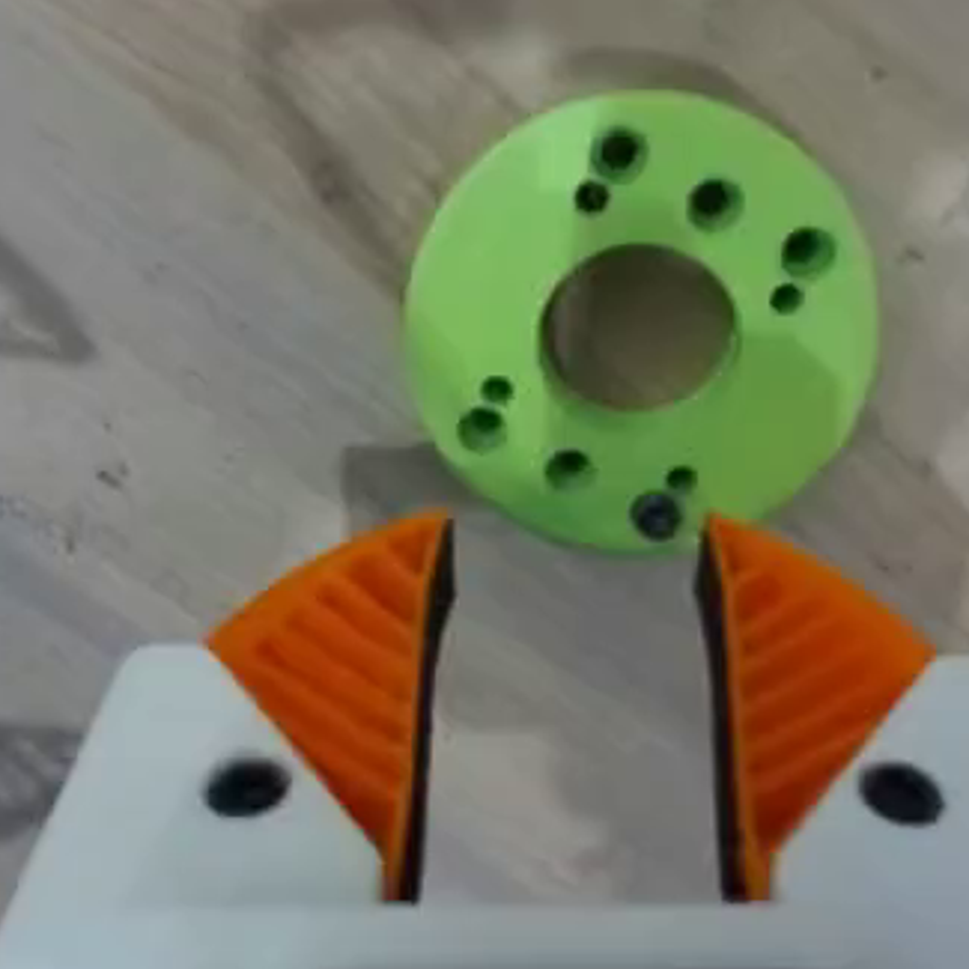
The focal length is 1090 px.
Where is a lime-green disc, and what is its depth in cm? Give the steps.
Location: (633, 168)
Opposite edges: (406, 320), (875, 320)
Size in pixels = 875 - 406 = 469 px
Actual size ≈ 8.9 cm
Depth = focal length × actual size / size in pixels = 1090 × 8.9 / 469 = 20.7 cm
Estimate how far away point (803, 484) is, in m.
0.236
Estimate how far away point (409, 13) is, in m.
0.206
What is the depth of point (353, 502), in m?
0.244
